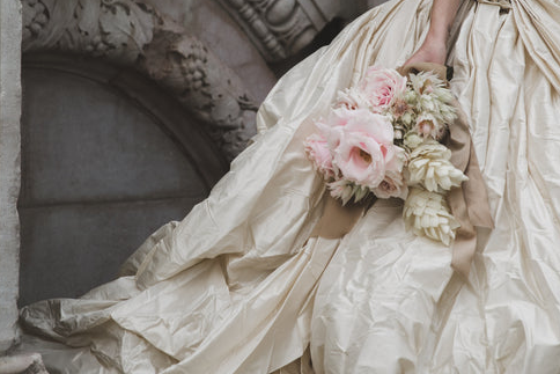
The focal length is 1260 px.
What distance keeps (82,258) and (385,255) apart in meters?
1.50

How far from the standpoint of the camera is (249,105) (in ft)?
12.2

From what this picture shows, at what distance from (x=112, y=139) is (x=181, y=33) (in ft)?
1.24

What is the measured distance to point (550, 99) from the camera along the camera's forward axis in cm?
256

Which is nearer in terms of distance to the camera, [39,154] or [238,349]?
[238,349]

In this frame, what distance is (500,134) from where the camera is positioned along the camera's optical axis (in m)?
2.48

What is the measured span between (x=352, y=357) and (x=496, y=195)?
0.44 meters

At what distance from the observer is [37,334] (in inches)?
108

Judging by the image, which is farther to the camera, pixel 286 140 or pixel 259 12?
pixel 259 12

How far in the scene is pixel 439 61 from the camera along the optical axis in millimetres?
2568

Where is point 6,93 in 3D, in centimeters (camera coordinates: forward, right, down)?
(217, -47, -16)

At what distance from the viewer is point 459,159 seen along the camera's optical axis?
243 cm

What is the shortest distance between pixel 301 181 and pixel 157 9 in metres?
1.19

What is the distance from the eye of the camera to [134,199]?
3737mm

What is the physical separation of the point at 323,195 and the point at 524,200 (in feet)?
1.37

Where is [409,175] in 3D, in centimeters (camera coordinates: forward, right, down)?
(238, 24, -2)

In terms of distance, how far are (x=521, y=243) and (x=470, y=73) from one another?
1.36 ft

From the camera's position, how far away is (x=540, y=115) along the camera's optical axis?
2.53 meters

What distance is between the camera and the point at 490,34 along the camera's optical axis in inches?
104

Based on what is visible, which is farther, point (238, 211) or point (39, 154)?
point (39, 154)

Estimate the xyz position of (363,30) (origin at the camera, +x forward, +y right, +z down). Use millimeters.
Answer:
(2839, 191, -355)
